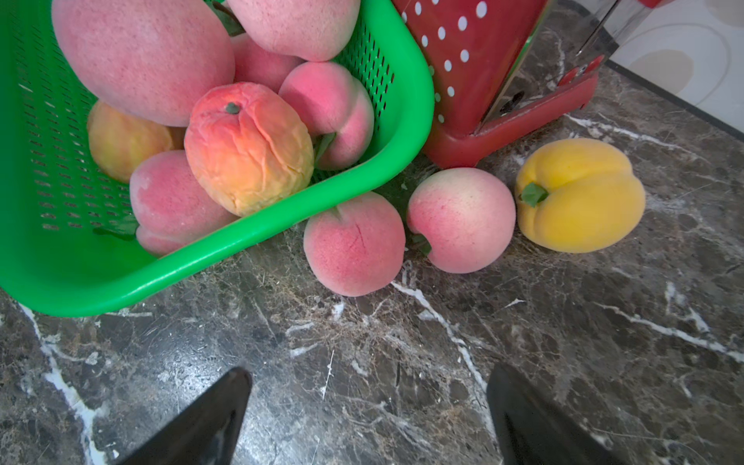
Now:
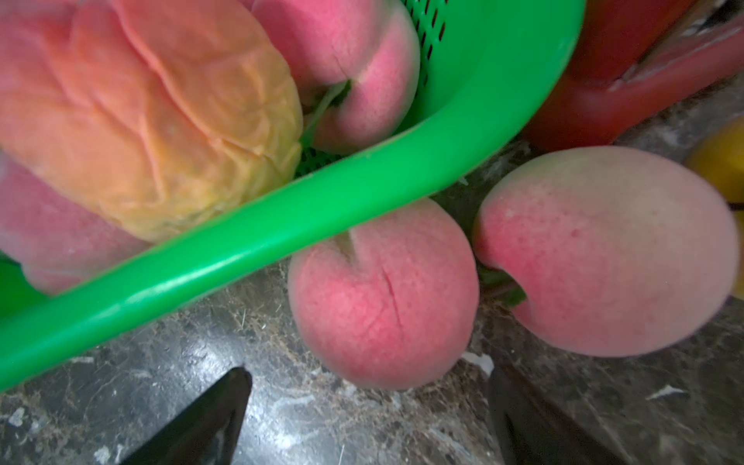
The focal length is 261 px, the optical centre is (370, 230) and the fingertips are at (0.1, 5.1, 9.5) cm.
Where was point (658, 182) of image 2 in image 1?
[475, 184]
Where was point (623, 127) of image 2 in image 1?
[478, 157]
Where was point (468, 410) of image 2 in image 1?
[408, 322]
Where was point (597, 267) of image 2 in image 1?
[450, 221]
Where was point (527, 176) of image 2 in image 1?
[428, 182]
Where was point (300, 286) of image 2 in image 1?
[315, 235]
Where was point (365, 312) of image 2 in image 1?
[348, 240]
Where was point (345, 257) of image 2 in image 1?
[338, 219]
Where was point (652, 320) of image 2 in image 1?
[476, 245]
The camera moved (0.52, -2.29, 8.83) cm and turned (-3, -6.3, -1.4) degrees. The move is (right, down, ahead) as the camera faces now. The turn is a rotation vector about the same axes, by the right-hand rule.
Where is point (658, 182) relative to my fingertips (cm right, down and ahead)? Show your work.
Match in image 1: (475, 184)
Lens distortion: small
Without the rotation = (475, 184) rotated by (3, 6.3, 1.4) degrees = (513, 170)
Parallax in x = 513 - 658 = -145 px
Pixels from centre = 513 - 370 = 143 px
Depth = (focal length × move right - pixels from centre × move ahead) / parallax = (261 × 0.52 - 143 × 8.83) / (-145) = (135.72 - 1262.69) / (-145) = -1126.97 / (-145) = 7.8 cm
Right of the camera = (x - centre x) × depth / focal length = (658 - 370) × 7.8 / 261 = 8.6 cm
Down from the camera = (y - centre y) × depth / focal length = (182 - 230) × 7.8 / 261 = -1.4 cm
From the fingertips = (right, down, depth) - fingertips = (8.6, -1.4, 7.8) - (0.1, 5.1, 9.5) = (8.5, -6.5, -1.7) cm
Between the fingers? no
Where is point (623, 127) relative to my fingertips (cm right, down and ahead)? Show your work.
Match in image 1: (478, 157)
Lens distortion: small
Without the rotation = (478, 157) rotated by (3, 6.3, 1.4) degrees = (518, 141)
Parallax in x = 518 - 623 = -105 px
Pixels from centre = 518 - 370 = 148 px
Depth = (focal length × move right - pixels from centre × move ahead) / parallax = (261 × 0.52 - 148 × 8.83) / (-105) = (135.72 - 1306.84) / (-105) = -1171.12 / (-105) = 11.2 cm
Right of the camera ≈ 10.9 cm
Down from the camera ≈ -4.1 cm
From the fingertips = (right, down, depth) - fingertips = (10.9, -4.1, 11.2) - (0.1, 5.1, 9.5) = (10.8, -9.2, 1.7) cm
Between the fingers? no
